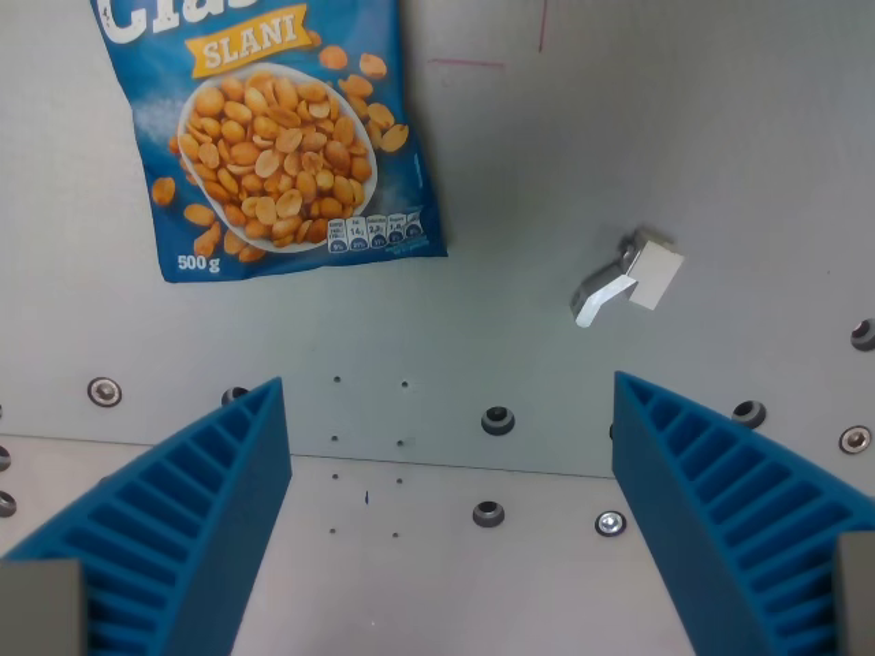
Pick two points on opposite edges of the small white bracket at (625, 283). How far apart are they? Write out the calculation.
Actual size ≈ 3.0 cm
Opposite edges: (607, 266), (651, 309)
Size in the image = √((651 − 607)² + (309 − 266)²) = 62 px
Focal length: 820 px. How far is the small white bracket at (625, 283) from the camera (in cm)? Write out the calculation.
Depth = focal length × actual size ÷ size in the image = 820 × 3.0 ÷ 62 = 39.7 cm
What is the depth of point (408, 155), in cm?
36.7
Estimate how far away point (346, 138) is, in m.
0.363
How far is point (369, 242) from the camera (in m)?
0.384
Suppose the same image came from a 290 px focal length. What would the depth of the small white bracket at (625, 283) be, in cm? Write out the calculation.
Depth = focal length × actual size ÷ size in the image = 290 × 3.0 ÷ 62 = 14.0 cm
